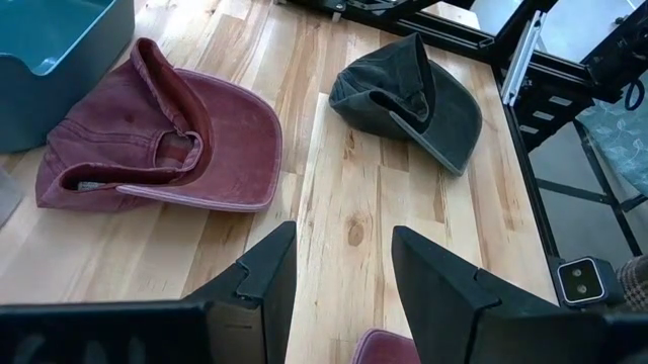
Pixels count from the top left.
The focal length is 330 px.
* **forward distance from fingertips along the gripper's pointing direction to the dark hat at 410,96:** 40.0 cm
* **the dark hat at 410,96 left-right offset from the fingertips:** right 11.2 cm
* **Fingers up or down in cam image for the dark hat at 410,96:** up
